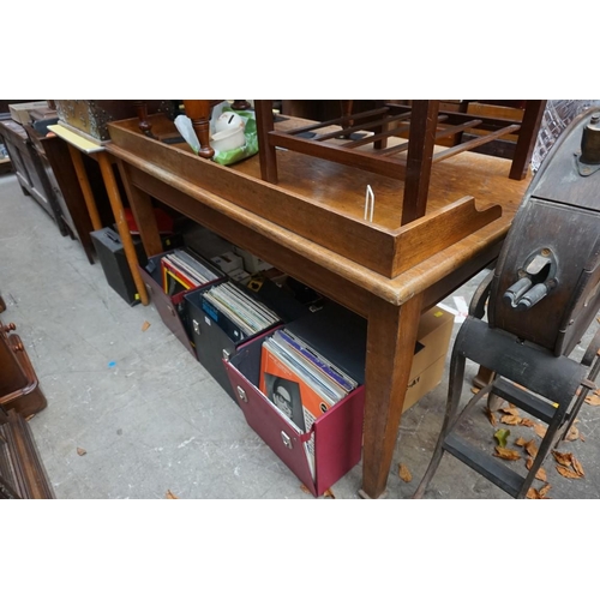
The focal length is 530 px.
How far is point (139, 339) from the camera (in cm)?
189.3
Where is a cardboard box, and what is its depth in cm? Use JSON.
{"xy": [430, 354], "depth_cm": 147.8}
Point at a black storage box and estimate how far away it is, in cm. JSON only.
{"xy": [226, 333], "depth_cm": 148.3}
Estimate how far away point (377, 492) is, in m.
1.30
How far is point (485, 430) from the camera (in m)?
1.50
